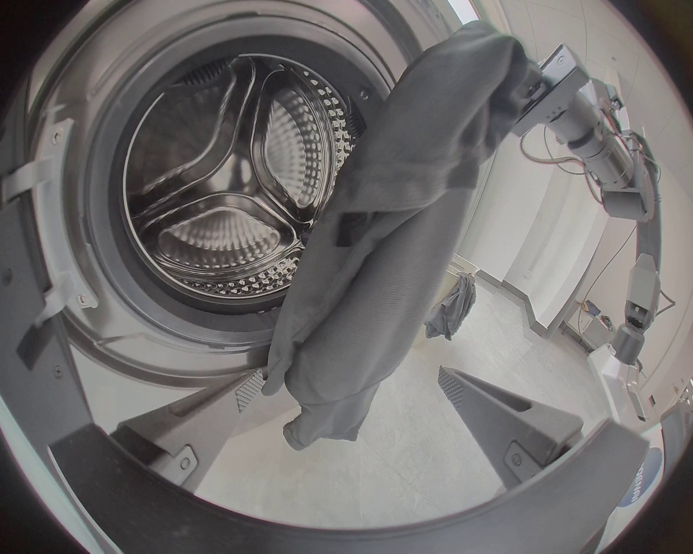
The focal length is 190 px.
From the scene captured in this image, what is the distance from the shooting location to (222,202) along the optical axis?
0.320 metres

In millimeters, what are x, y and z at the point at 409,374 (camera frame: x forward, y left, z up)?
(630, -232, -369)

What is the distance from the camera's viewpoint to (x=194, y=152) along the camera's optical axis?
0.750ft

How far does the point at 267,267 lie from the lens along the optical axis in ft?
1.408

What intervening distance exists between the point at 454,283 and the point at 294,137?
1.925ft

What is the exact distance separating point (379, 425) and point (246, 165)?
71.0cm

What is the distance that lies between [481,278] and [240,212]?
254.5 cm

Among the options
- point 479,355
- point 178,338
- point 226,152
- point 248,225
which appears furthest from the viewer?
point 479,355

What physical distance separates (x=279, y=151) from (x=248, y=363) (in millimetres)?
392

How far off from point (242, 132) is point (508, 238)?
233.2 cm

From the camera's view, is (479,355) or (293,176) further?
(479,355)

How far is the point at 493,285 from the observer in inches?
76.76

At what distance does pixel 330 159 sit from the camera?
0.398 meters

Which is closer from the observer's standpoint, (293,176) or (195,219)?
(195,219)

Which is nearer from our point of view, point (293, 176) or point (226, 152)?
point (226, 152)

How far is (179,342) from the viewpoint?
0.454 ft

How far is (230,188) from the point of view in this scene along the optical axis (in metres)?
0.311

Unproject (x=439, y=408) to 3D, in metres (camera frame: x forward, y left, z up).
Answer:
(0.516, -0.311, -0.448)

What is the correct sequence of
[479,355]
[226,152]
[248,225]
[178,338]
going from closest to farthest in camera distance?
[178,338] → [226,152] → [248,225] → [479,355]

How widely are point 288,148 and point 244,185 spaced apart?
122 mm

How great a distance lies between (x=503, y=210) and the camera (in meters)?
1.536

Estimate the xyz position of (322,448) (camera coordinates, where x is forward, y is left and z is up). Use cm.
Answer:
(35.0, 5.9, -41.6)

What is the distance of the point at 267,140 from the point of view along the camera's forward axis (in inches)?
12.03
